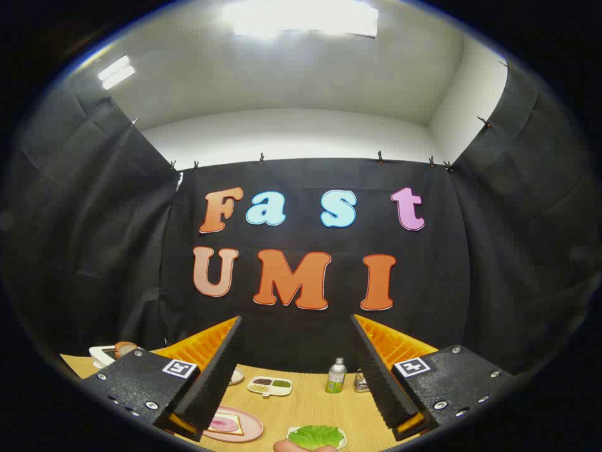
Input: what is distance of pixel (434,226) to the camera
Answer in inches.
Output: Around 38.6 in
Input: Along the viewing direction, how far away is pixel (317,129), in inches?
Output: Around 81.3 in
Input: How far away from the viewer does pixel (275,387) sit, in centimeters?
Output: Around 52.9 cm
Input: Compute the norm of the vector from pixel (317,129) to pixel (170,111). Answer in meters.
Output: Around 2.198 m
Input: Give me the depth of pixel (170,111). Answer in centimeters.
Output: Around 209.6 cm
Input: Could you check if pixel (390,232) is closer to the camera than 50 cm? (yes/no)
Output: No
